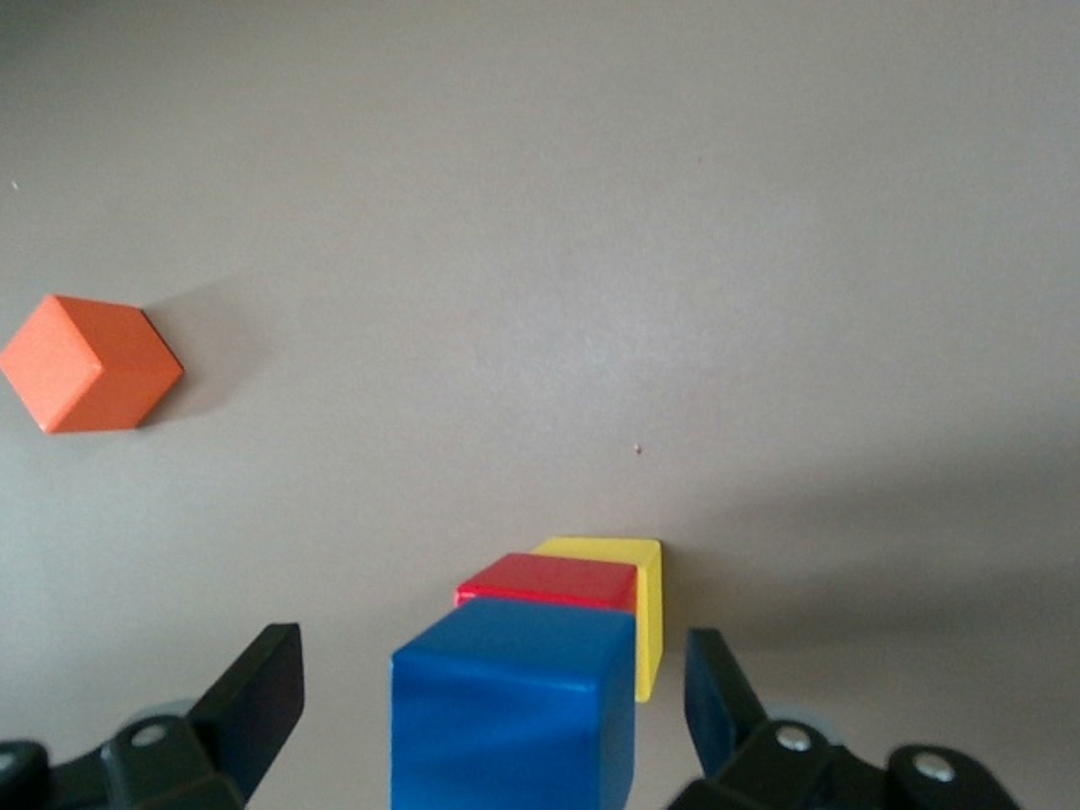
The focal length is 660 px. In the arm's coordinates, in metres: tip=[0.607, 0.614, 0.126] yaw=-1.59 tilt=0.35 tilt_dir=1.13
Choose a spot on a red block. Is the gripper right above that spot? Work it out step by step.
Red block: at (547, 583)
Where the gripper would land: (501, 645)
Error right in the image ≈ -0.001 m
Error up in the image ≈ 0.006 m
Image right, in the arm's axes = (cos(yaw), sin(yaw)) = (cos(-1.59), sin(-1.59)) = (-0.019, -1.000)
Image up, in the arm's axes = (-sin(yaw), cos(yaw)) = (1.000, -0.019)
Move = error right × image right + error up × image up = -0.001 × (-0.019, -1.000) + 0.006 × (1.000, -0.019) = (0.006, 0.001) m
Goal = tip + move = (0.607, 0.614) + (0.006, 0.001) = (0.613, 0.615) m
Length of the move = √(0.006² + 0.001²) = 0.006 m
Lined up (within 0.02 m)? 0.006 < 0.02, so yes
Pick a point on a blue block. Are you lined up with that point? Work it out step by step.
Blue block: at (517, 707)
Where the gripper would land: (501, 645)
Error right in the image ≈ 0.012 m
Error up in the image ≈ -0.006 m
Image right, in the arm's axes = (cos(yaw), sin(yaw)) = (cos(-1.59), sin(-1.59)) = (-0.019, -1.000)
Image up, in the arm's axes = (-sin(yaw), cos(yaw)) = (1.000, -0.019)
Move = error right × image right + error up × image up = 0.012 × (-0.019, -1.000) + (-0.006) × (1.000, -0.019) = (-0.006, -0.012) m
Goal = tip + move = (0.607, 0.614) + (-0.006, -0.012) = (0.601, 0.602) m
Length of the move = √((-0.006)² + (-0.012)²) = 0.013 m
Lined up (within 0.02 m)? 0.013 < 0.02, so yes
